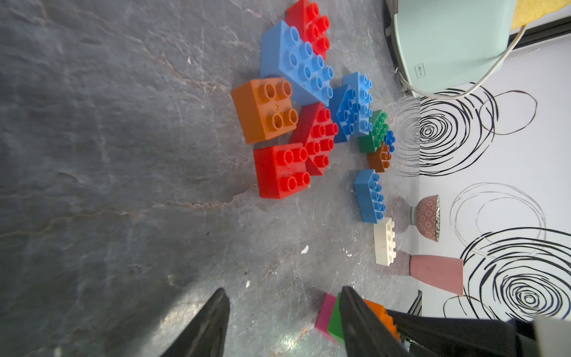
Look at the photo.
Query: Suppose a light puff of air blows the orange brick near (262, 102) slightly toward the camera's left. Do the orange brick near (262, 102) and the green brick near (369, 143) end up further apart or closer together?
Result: further apart
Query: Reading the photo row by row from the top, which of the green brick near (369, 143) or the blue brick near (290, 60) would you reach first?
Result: the blue brick
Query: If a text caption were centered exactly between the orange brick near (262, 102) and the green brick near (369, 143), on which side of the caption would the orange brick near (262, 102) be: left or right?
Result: left
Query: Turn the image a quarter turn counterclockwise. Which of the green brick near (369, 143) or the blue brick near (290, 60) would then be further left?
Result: the blue brick
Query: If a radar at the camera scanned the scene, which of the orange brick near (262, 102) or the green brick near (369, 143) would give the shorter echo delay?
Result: the orange brick
